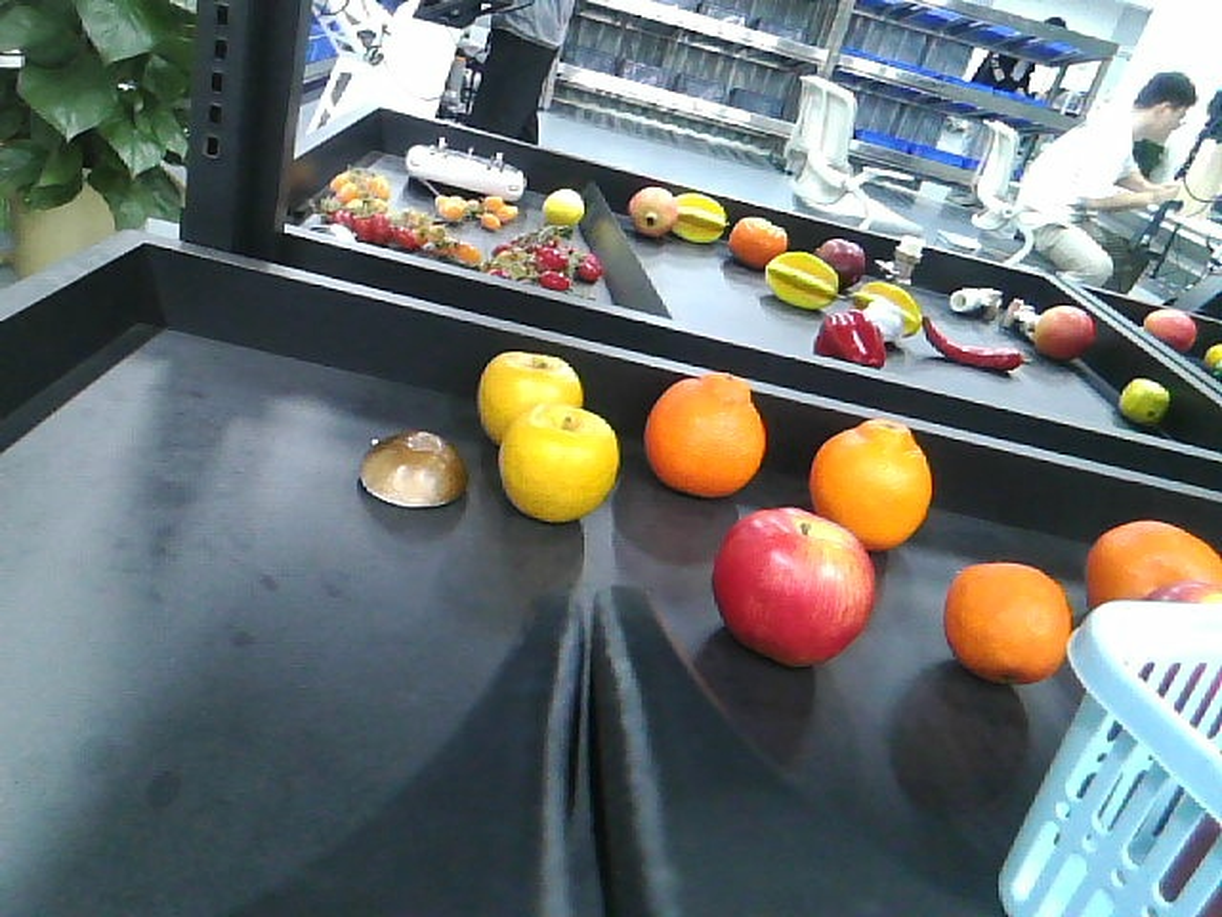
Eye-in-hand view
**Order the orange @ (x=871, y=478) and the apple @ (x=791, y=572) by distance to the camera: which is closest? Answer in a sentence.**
It's the apple.

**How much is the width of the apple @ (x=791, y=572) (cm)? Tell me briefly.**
9.4 cm or so.

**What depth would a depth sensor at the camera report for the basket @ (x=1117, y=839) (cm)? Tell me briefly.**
Roughly 37.8 cm from the viewpoint.

